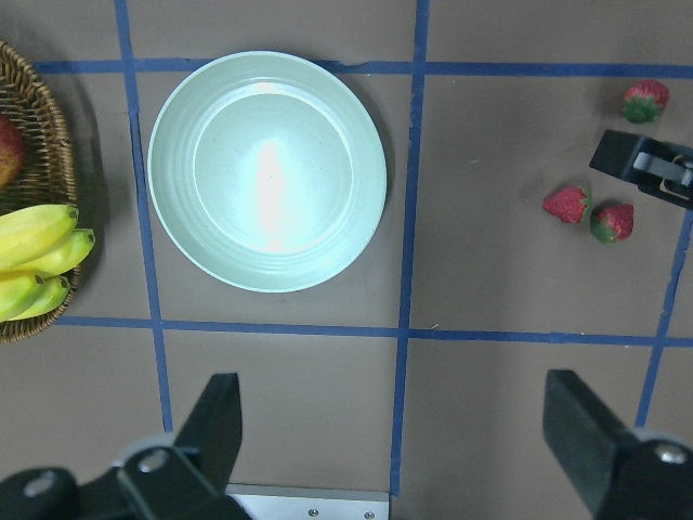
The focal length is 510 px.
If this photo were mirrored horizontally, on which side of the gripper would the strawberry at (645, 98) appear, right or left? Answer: Left.
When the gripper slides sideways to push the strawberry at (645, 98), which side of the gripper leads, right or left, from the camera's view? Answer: Right.
